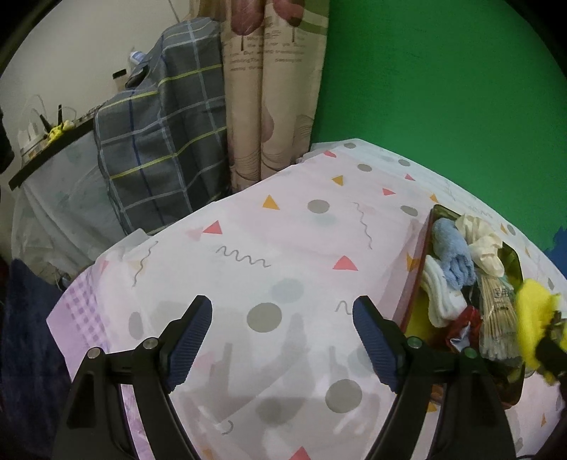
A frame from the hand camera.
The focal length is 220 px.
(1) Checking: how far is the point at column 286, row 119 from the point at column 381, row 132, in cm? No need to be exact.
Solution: ~26 centimeters
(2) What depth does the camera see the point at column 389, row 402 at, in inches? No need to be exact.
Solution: ~5 inches
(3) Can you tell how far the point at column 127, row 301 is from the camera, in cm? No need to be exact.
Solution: ~20 centimeters
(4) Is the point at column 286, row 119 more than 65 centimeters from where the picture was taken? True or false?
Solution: False
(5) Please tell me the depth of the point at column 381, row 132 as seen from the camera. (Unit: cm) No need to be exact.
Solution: ~47 centimeters
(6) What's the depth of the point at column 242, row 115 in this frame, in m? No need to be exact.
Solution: ~0.39 meters
